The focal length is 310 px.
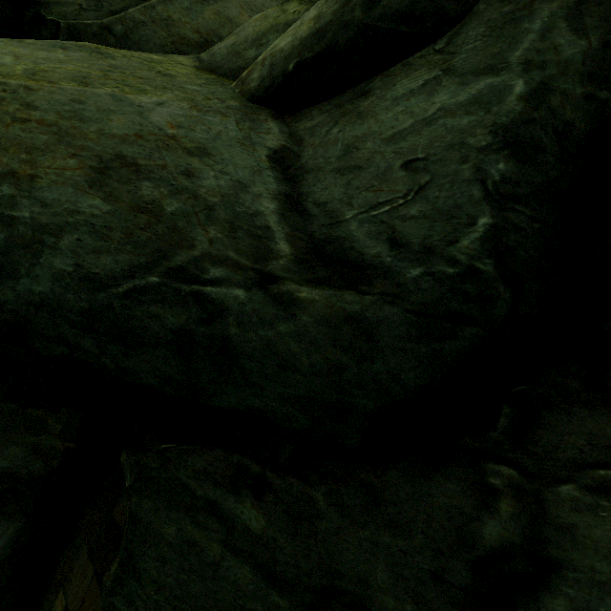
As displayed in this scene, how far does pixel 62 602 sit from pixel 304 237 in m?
4.58

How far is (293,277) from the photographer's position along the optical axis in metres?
0.93

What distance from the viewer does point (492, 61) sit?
968 mm

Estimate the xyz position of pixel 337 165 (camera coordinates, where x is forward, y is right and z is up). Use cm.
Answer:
(111, 12, 51)

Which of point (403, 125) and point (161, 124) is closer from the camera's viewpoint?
point (403, 125)

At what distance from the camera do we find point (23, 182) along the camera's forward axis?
103 centimetres

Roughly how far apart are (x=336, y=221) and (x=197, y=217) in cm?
47

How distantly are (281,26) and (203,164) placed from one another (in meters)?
0.99

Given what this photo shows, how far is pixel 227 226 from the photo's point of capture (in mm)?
1023

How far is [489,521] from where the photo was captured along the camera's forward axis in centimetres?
102

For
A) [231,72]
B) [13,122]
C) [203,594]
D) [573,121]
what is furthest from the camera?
[231,72]

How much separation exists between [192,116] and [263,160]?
357 mm

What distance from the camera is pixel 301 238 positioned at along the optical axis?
105cm

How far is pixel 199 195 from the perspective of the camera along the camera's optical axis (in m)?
1.06

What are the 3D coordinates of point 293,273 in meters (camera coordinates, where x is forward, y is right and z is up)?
(0.95, -0.04, 0.10)

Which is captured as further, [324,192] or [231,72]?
[231,72]

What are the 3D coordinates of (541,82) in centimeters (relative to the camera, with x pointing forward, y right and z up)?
(91, 71, 67)

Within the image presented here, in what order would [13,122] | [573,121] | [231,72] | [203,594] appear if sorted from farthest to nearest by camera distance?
[231,72] → [203,594] → [13,122] → [573,121]

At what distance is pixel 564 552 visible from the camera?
0.90 meters

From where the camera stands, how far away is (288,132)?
124 centimetres

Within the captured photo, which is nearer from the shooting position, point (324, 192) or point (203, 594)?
point (324, 192)

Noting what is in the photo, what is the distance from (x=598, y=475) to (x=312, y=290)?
1.01 metres

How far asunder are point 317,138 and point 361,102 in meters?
0.20
